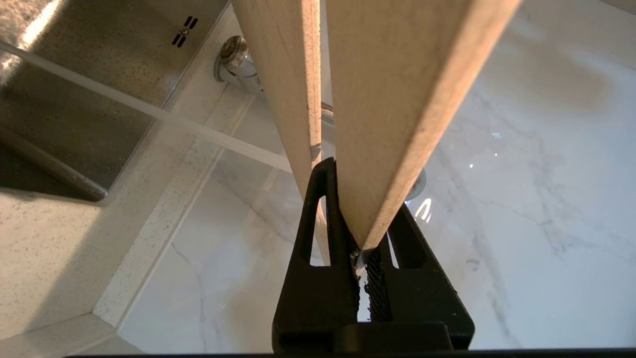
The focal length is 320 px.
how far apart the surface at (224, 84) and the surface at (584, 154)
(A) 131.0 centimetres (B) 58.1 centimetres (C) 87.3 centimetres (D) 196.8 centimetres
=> B
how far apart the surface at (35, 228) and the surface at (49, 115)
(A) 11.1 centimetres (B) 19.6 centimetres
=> B
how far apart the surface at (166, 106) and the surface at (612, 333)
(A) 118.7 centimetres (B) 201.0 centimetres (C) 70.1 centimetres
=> C
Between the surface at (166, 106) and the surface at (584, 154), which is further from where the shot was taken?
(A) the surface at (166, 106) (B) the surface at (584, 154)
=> B
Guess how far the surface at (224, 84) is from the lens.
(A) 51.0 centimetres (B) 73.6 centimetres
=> A
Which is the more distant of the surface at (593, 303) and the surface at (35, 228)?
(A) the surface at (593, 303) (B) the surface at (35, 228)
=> A
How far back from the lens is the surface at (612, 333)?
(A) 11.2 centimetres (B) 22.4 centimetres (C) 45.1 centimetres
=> C
